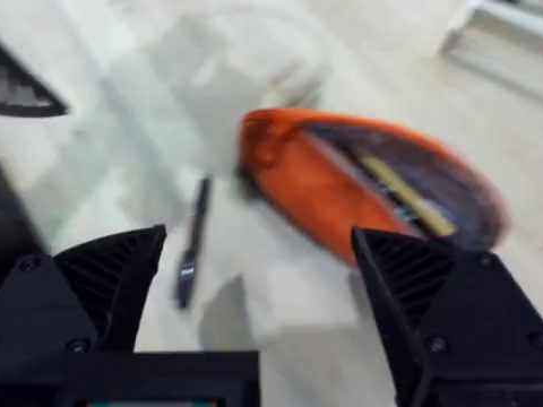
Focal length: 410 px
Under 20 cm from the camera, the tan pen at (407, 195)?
no
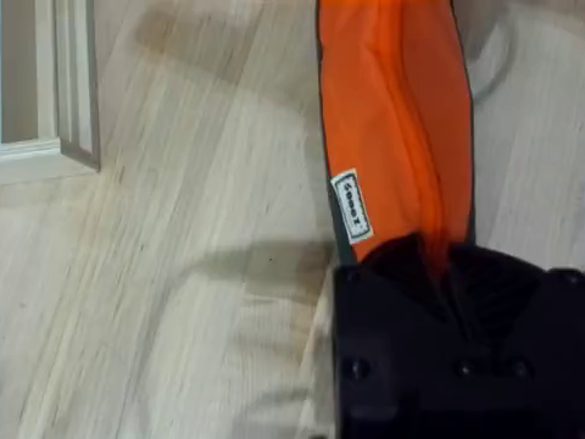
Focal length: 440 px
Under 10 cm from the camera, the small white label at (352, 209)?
no
